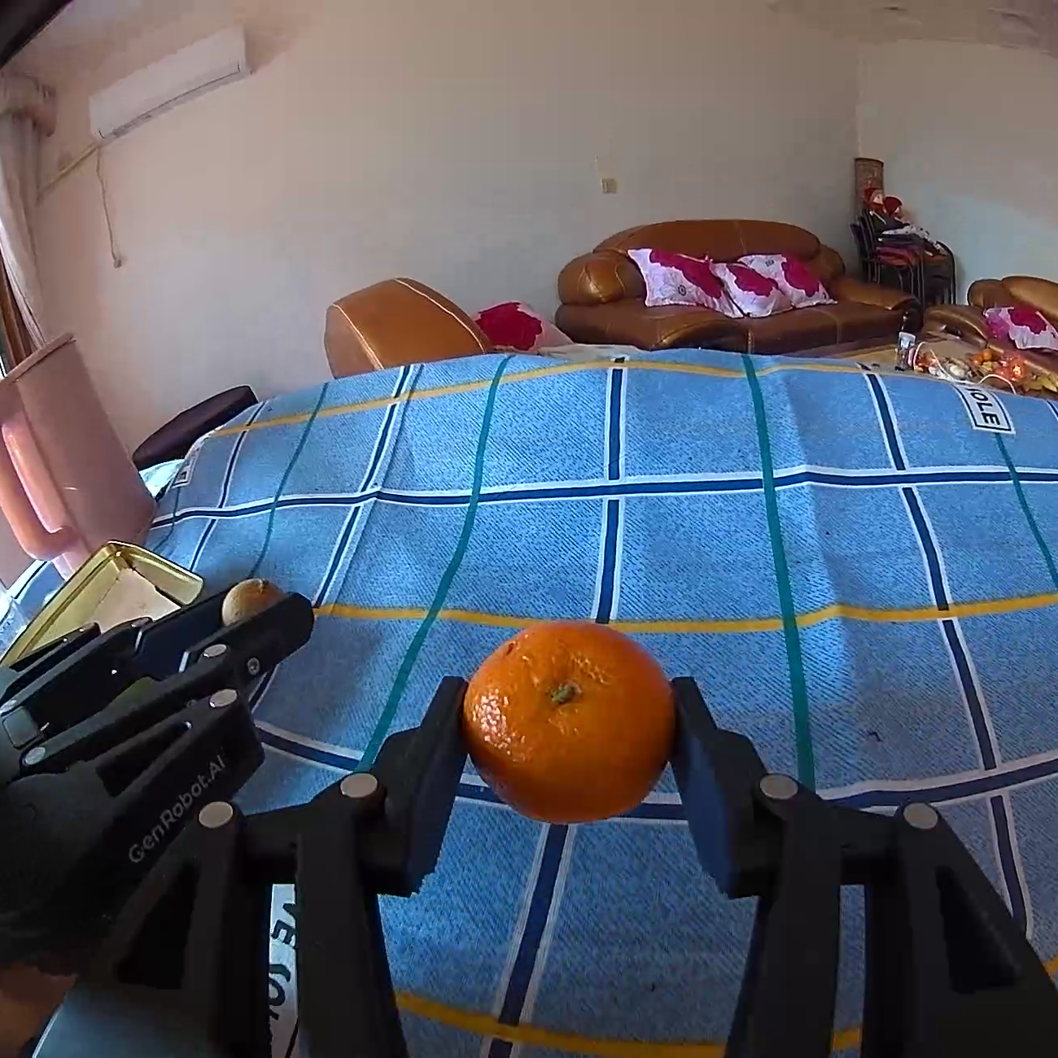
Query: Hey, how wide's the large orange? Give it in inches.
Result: 1.7 inches
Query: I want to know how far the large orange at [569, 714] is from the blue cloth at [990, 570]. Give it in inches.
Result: 8.6 inches
